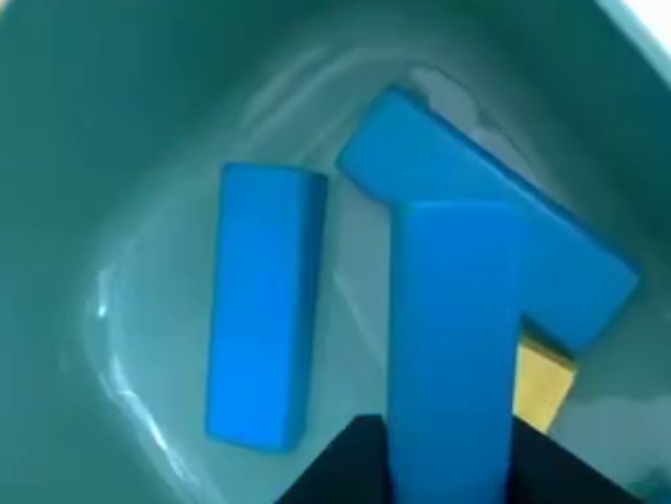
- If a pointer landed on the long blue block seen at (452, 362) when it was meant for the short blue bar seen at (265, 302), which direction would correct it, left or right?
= left
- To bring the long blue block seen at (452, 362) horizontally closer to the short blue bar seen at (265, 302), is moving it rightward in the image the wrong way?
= yes
